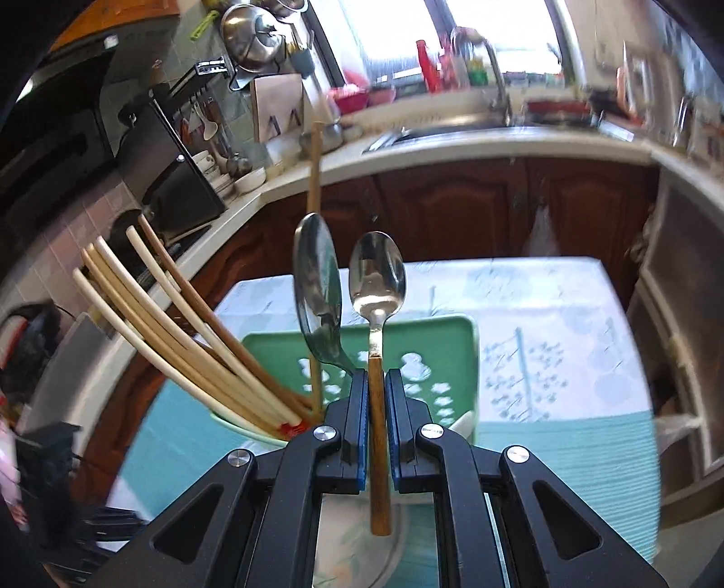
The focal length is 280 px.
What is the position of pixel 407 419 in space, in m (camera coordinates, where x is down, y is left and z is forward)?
(0.034, -0.012, 0.085)

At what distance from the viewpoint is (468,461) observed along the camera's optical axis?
63mm

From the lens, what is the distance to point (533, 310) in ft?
0.79

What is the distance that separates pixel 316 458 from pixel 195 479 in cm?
25.2

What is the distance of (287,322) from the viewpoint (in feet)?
1.12

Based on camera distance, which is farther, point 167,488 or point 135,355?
point 135,355

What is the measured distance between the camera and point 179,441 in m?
0.25

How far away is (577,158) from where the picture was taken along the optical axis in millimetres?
380

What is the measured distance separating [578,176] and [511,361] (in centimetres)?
48.9

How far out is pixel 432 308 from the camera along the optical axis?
285mm

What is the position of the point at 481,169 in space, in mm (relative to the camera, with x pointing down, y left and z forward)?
(-283, -220, 465)

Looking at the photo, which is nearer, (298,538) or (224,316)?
(298,538)

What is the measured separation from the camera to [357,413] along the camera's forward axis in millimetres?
89

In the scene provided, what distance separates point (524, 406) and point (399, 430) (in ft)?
0.50

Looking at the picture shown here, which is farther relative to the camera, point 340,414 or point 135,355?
point 135,355

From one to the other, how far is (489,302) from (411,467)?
0.23m

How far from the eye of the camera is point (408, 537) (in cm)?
14.1

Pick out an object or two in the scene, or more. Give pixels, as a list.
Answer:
- cluttered kitchen counter (453, 140)
- green perforated utensil holder (430, 335)
- larger metal spoon (317, 290)
